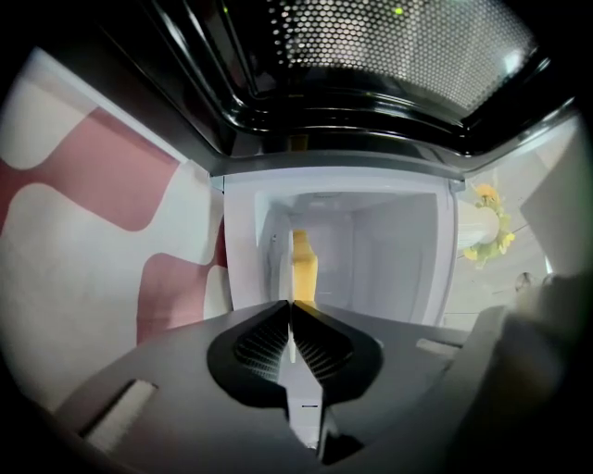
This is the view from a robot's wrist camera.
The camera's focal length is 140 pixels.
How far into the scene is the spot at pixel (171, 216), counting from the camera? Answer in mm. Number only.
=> 78
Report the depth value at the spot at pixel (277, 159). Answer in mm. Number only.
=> 84
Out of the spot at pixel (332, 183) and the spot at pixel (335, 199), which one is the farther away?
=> spot at pixel (335, 199)
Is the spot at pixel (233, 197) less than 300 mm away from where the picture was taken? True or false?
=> True
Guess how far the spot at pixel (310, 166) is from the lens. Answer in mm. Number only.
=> 95
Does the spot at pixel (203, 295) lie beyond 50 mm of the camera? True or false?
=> True
